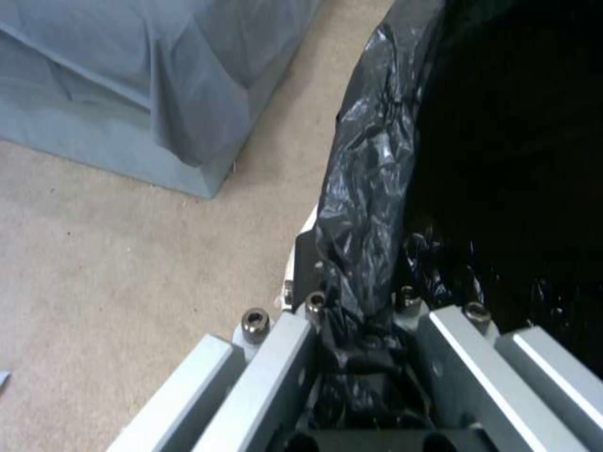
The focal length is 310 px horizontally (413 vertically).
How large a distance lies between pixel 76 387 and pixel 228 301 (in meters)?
0.259

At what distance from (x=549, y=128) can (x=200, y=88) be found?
43.4 centimetres

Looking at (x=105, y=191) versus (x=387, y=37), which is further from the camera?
(x=105, y=191)

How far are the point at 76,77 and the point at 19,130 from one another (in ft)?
1.408

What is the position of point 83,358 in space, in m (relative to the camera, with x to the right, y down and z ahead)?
(-0.365, 0.162, 0.517)

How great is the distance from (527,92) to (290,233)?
440 millimetres

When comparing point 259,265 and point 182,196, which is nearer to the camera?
point 259,265

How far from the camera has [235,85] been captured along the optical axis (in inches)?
20.44

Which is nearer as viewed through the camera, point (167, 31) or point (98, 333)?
point (167, 31)

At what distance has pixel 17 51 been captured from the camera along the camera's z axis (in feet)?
1.740

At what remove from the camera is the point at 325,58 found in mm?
861

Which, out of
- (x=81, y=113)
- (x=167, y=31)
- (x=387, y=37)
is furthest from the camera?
(x=81, y=113)

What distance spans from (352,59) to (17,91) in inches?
30.62

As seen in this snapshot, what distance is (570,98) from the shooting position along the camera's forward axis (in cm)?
17.5

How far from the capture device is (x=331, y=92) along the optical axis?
0.780m

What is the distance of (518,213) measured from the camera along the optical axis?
0.211 metres

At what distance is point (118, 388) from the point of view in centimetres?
48.4

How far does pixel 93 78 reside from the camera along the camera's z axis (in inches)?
19.26

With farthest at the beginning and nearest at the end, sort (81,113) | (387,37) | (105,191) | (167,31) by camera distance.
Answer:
(105,191), (81,113), (167,31), (387,37)

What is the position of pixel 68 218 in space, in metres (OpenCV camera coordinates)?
(-0.517, -0.021, 0.681)

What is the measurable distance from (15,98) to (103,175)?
0.207 meters

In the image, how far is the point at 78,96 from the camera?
0.534 meters

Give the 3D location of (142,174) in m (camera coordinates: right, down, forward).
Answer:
(-0.348, -0.094, 0.680)
